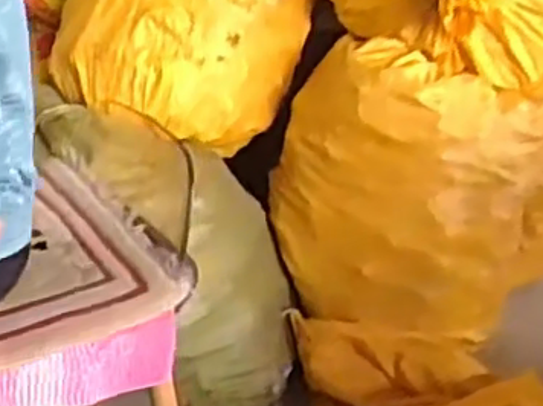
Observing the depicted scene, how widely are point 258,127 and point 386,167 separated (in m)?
0.32

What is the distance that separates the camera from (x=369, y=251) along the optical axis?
1.70 m

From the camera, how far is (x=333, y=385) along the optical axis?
1704 millimetres

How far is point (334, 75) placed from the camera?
1.67 m

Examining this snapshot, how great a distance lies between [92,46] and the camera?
1710mm

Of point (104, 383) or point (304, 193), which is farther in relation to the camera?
point (304, 193)

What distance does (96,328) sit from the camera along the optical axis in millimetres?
1069

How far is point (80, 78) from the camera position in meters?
1.73

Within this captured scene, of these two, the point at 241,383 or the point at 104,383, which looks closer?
the point at 104,383

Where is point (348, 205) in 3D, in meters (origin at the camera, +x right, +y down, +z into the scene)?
(0.146, 0.004, 1.696)

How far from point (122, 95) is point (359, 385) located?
28.10 inches

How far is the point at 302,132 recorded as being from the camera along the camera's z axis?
5.761 feet

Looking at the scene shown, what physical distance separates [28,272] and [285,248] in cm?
78.6

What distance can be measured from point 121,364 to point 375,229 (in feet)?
2.30

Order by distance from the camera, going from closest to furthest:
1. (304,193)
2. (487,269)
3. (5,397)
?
(5,397), (487,269), (304,193)

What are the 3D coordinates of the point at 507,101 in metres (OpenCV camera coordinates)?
(0.423, -0.183, 1.607)

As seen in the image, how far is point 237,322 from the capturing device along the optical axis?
1.68 m

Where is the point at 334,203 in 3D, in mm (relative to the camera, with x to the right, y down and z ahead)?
(122, 1, 1717)

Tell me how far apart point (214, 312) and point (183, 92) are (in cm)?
43.4

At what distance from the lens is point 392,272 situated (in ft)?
5.45

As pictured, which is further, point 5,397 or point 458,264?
point 458,264

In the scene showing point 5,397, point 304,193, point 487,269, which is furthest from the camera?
point 304,193

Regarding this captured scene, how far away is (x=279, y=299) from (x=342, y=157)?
12.00 inches
